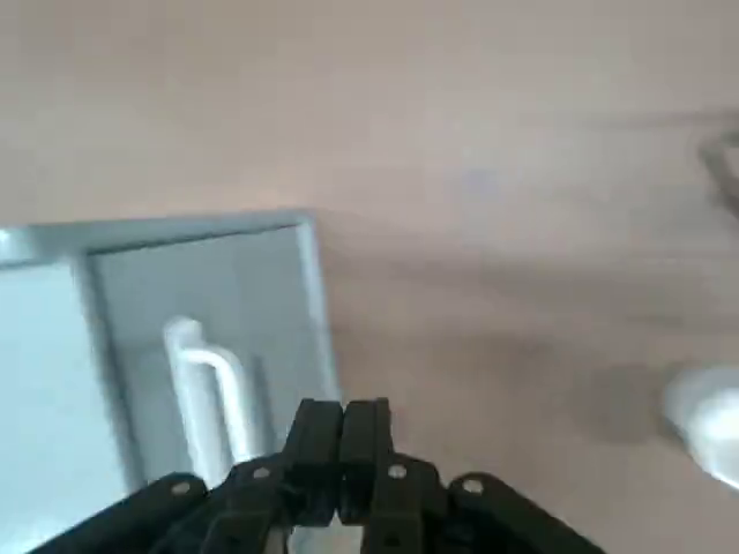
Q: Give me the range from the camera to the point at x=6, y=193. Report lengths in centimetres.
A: approximately 63.1 cm
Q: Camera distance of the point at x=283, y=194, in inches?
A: approximately 21.0 in
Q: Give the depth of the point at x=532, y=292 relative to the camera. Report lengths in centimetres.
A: approximately 48.7 cm
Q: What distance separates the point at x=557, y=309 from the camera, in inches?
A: approximately 19.1 in
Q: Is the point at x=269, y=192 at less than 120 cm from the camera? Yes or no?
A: yes
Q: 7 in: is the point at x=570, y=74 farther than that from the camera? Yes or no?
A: yes
